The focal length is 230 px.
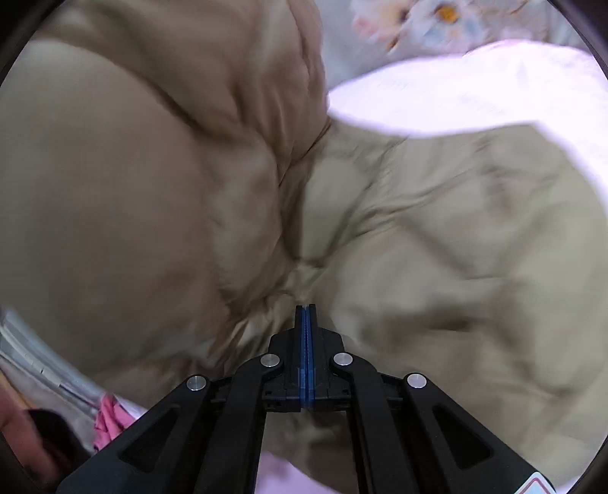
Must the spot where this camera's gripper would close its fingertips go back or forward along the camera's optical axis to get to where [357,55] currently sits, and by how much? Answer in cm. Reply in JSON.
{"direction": "forward", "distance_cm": 32.6}

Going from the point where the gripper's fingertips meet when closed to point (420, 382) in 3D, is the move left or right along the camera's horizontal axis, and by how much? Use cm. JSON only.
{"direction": "right", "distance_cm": 3.7}

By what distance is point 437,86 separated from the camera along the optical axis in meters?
0.320

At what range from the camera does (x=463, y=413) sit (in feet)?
0.148

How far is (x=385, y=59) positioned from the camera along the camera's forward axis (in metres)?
0.445

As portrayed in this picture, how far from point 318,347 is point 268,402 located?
3.1cm

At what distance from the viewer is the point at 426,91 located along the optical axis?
1.090ft

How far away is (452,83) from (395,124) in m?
0.185

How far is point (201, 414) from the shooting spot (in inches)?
2.05

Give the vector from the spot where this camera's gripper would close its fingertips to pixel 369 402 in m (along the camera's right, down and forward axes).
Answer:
(0.017, 0.006, -0.073)

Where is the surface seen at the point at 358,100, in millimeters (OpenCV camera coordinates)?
(123, -358, 450)

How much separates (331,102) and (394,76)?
0.604 ft

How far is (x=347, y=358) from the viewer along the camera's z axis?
7.8cm

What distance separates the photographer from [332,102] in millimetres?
527

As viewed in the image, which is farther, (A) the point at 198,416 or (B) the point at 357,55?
(B) the point at 357,55

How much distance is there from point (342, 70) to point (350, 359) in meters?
0.716

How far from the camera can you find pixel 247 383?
0.065 m

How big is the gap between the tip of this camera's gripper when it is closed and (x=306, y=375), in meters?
0.054

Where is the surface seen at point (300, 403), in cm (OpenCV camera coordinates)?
(-0.2, 4.8, 6.5)

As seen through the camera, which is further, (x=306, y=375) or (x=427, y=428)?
(x=306, y=375)

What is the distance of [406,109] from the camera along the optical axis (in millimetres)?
343

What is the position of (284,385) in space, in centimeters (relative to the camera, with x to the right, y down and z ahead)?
(-0.7, 4.3, 6.9)

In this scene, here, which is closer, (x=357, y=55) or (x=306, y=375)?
(x=306, y=375)

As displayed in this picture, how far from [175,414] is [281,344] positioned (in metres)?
0.052

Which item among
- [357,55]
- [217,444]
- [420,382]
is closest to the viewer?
[217,444]

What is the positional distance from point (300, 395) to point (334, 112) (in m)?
0.581

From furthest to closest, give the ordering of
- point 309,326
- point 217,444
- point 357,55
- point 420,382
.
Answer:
point 357,55
point 309,326
point 420,382
point 217,444
